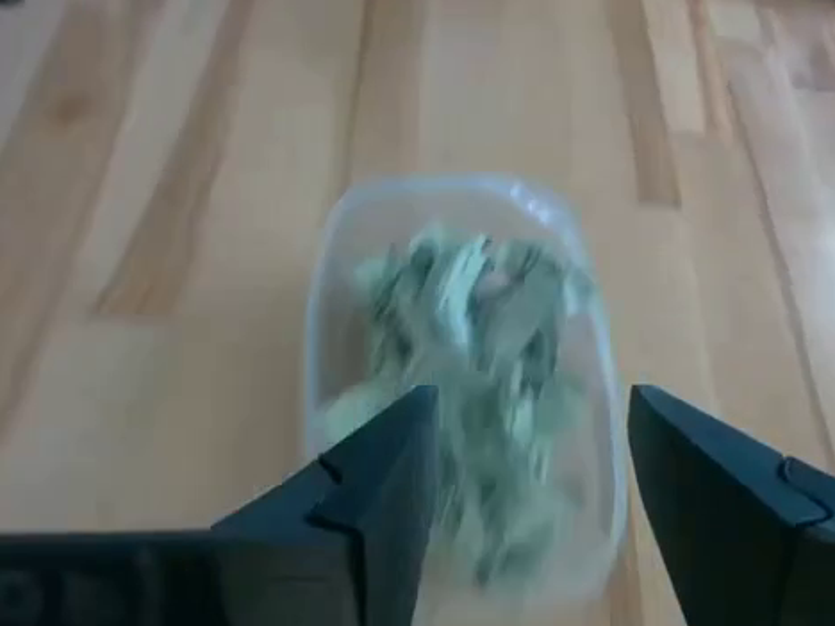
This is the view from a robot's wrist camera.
how far is the hand from the pale green Stevia packet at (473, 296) at the finger tips
Tell me briefly.
approx 0.089m
